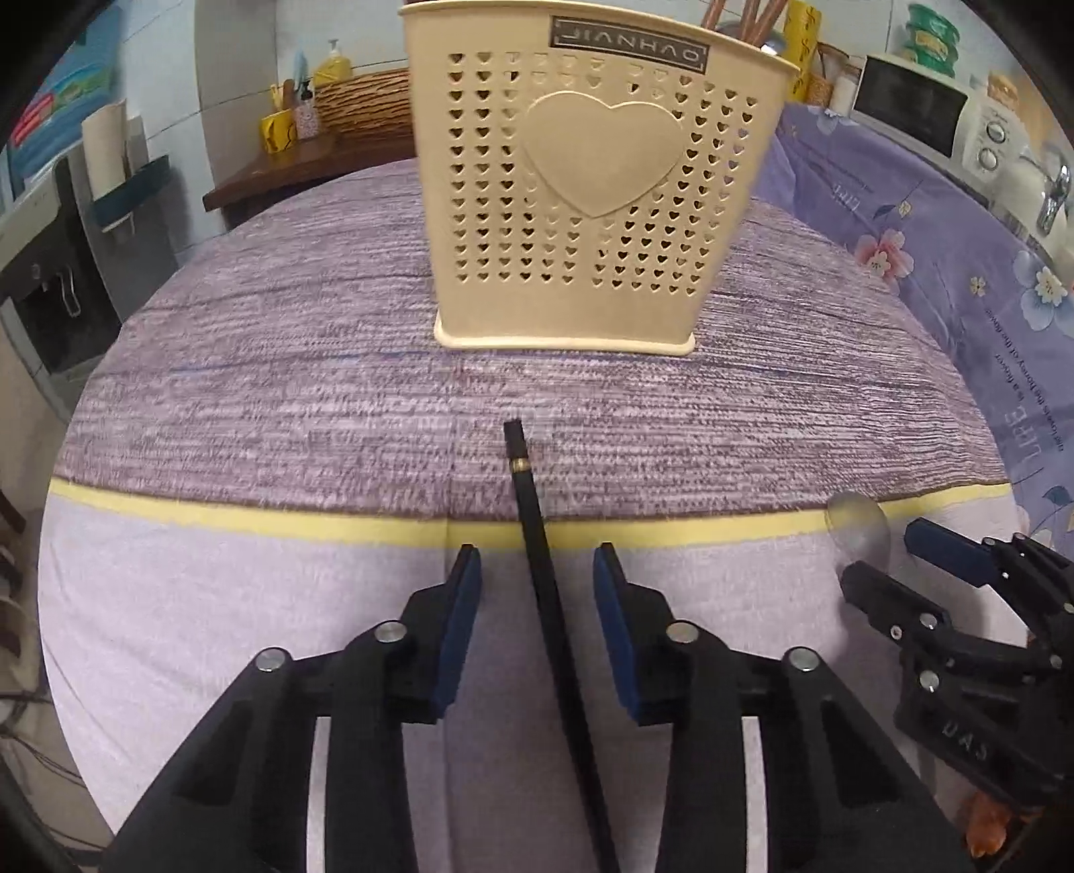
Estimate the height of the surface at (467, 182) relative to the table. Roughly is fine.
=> 8 centimeters
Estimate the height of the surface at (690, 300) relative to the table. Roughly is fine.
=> 3 centimeters
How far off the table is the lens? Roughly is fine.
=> 13 centimeters
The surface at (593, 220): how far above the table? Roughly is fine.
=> 7 centimeters
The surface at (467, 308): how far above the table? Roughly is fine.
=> 2 centimeters
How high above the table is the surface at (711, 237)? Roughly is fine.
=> 7 centimeters
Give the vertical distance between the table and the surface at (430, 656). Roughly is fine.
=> 4 centimeters
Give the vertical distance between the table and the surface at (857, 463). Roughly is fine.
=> 0 centimeters
